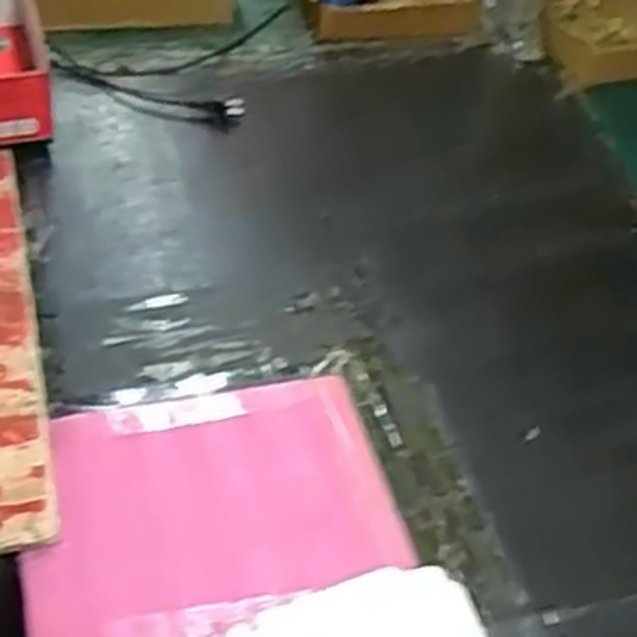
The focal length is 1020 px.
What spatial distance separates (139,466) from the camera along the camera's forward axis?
0.82 metres

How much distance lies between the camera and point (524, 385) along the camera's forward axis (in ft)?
3.06

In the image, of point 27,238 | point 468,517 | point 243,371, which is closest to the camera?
point 468,517

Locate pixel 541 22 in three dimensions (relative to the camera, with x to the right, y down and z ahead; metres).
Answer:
(0.296, -0.395, 1.387)

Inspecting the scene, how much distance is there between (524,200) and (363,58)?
31.8 centimetres

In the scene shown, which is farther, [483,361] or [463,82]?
[463,82]

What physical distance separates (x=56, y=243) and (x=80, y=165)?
139 millimetres

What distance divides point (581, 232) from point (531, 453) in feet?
1.13

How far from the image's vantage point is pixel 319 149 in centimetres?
115.7

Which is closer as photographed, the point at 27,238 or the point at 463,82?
the point at 27,238

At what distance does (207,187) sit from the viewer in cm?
109.8

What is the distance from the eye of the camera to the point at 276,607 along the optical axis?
74.1cm

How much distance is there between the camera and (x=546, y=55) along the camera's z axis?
1377 mm

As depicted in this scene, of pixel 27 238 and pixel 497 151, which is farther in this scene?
pixel 497 151

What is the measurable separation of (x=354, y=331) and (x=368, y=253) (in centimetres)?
11.9

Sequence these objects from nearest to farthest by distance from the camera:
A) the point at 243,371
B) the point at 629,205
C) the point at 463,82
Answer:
the point at 243,371 → the point at 629,205 → the point at 463,82

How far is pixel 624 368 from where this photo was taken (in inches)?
38.15

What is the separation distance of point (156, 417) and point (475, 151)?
0.53m

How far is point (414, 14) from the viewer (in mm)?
1346

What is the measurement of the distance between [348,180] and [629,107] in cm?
42.6

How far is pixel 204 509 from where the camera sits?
0.79 meters

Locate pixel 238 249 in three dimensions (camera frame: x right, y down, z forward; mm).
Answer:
(-82, -70, 1034)

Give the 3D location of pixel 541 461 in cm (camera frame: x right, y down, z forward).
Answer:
(18.5, 11.9, 87.0)
